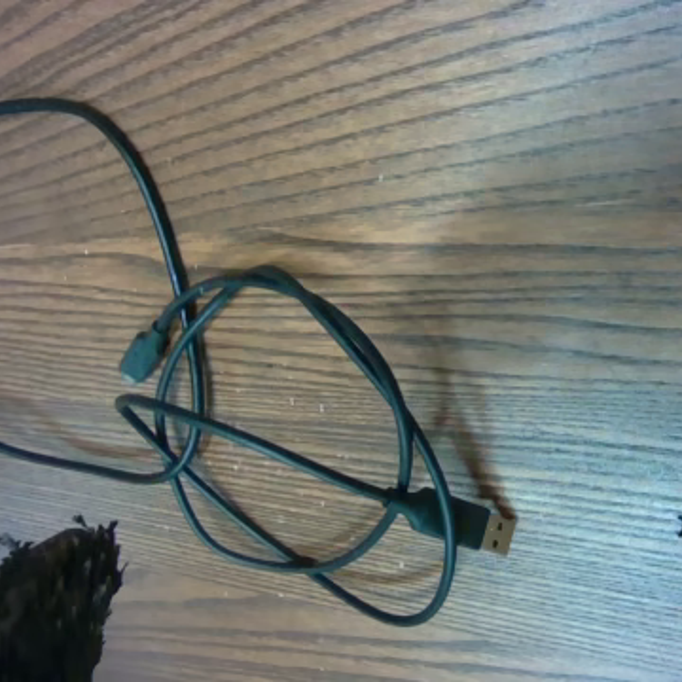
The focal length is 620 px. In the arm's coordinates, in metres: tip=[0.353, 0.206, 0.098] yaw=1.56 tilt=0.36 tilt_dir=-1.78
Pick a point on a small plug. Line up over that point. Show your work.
Small plug: at (144, 353)
Spot straight below the gripper: (540, 338)
Error right in the picture ≈ -0.155 m
Error up in the picture ≈ -0.026 m
Picture right, in the arm's axes = (cos(yaw), sin(yaw)) = (cos(1.56), sin(1.56)) = (0.011, 1.000)
Picture up, in the arm's axes = (-sin(yaw), cos(yaw)) = (-1.000, 0.011)
Move = error right × picture right + error up × picture up = -0.155 × (0.011, 1.000) + (-0.026) × (-1.000, 0.011) = (0.024, -0.155) m
Target = tip + move = (0.353, 0.206) + (0.024, -0.155) = (0.377, 0.051) m
Length of the move = √(0.024² + (-0.155)²) = 0.157 m
Lined up already (within 0.02 m)? 0.157 ≥ 0.02, so no
